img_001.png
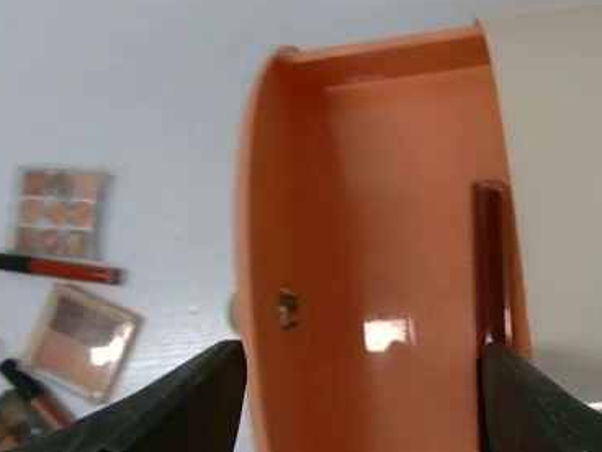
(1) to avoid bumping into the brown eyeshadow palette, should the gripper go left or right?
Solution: right
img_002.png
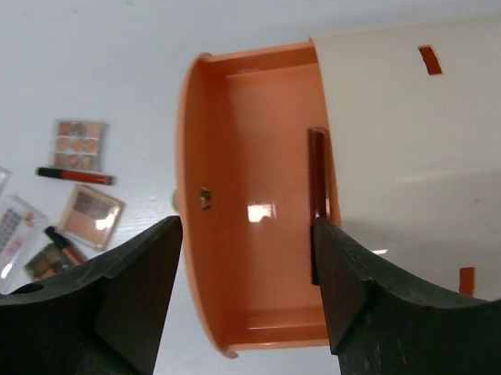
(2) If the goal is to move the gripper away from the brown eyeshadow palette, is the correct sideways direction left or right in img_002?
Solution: right
